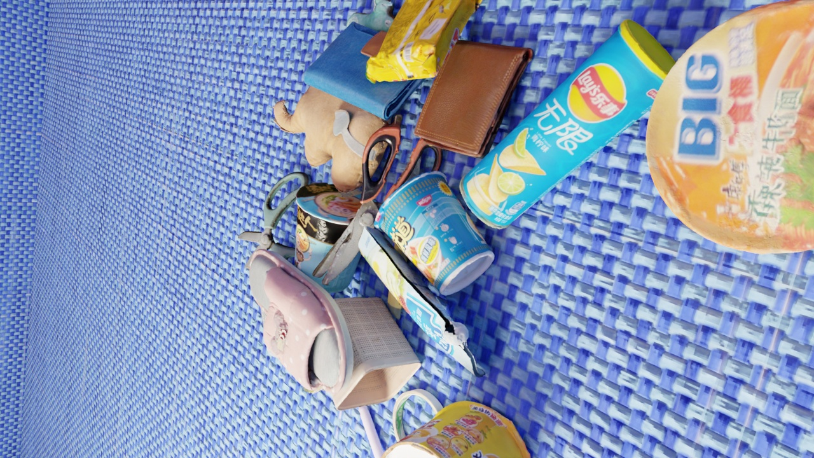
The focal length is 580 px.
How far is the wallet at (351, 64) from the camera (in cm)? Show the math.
Edge pixels: (328, 46), (398, 111)
Physical span across the view ≈ 11.5 cm
Span in the image = √((398 − 328)² + (111 − 46)²) = 96 px
Depth = focal length × physical span ÷ span in the image = 580 × 11.5 ÷ 96 = 69.5 cm
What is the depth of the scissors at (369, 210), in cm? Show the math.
Edge pixels: (431, 143), (312, 273)
Physical span across the view ≈ 20.7 cm
Span in the image = √((431 − 312)² + (273 − 143)²) = 176 px
Depth = focal length × physical span ÷ span in the image = 580 × 20.7 ÷ 176 = 68.2 cm
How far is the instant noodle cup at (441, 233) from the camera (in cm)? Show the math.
Edge pixels: (399, 186), (481, 275)
Physical span across the view ≈ 13.1 cm
Span in the image = √((481 − 399)² + (275 − 186)²) = 121 px
Depth = focal length × physical span ÷ span in the image = 580 × 13.1 ÷ 121 = 62.8 cm
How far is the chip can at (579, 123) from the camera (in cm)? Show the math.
Edge pixels: (479, 218), (660, 43)
Physical span across the view ≈ 23.0 cm
Span in the image = √((660 − 479)² + (218 − 43)²) = 252 px
Depth = focal length × physical span ÷ span in the image = 580 × 23.0 ÷ 252 = 52.9 cm
